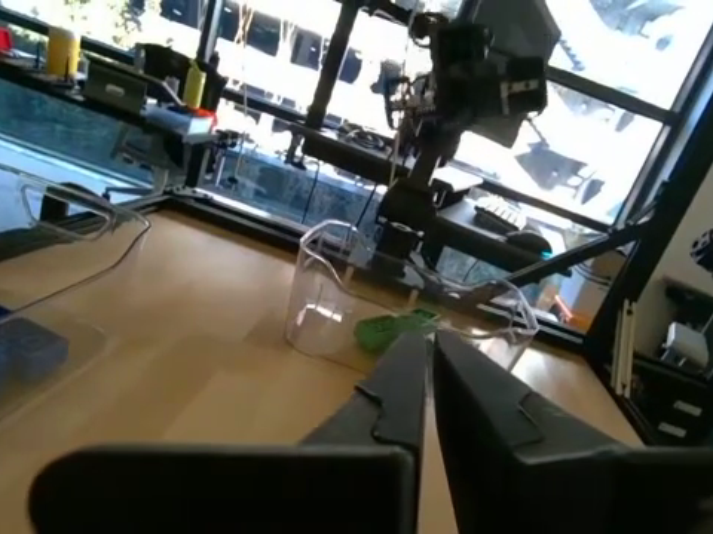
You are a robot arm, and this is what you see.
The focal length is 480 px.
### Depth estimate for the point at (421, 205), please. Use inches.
28.6 in

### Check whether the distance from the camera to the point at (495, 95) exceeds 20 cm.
yep

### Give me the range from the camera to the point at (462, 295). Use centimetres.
73.8 cm

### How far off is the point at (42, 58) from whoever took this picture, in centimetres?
223.1 cm

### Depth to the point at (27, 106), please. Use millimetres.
3428 mm

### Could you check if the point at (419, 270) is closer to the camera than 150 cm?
yep

